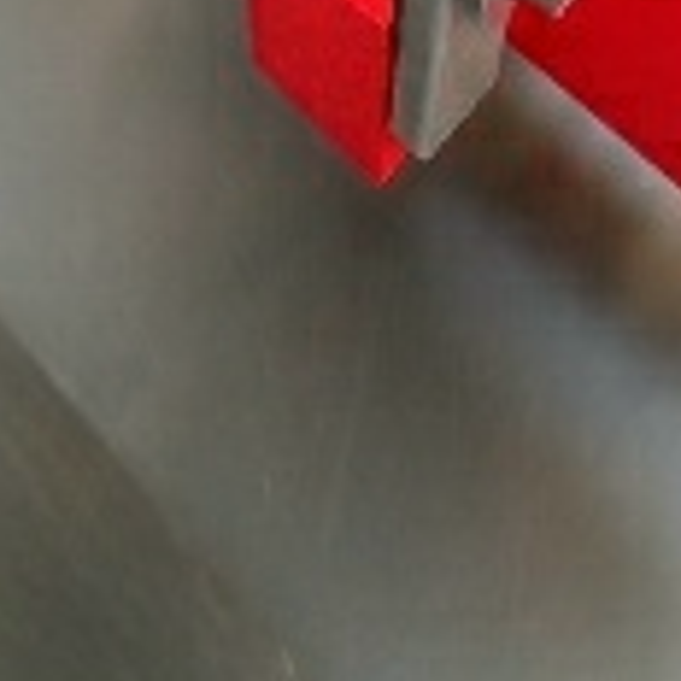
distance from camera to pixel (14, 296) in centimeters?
about 16.7cm
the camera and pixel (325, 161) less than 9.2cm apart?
nope
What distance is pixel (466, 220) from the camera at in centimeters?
about 17.4cm
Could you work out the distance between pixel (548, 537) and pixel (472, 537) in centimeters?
about 1.2cm
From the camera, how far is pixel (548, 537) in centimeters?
about 15.2cm
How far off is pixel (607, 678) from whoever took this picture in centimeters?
about 14.4cm
